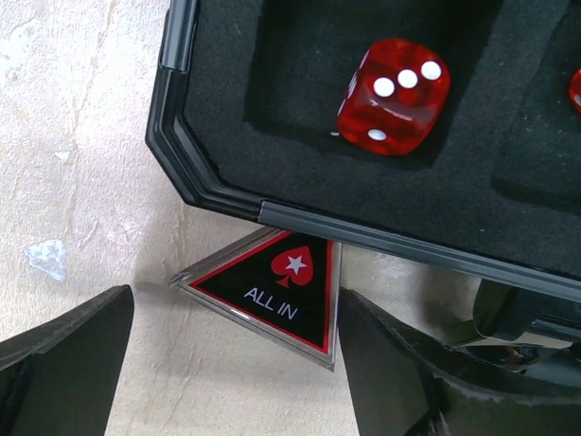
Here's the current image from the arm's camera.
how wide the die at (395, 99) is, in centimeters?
It measures about 1.9 cm.
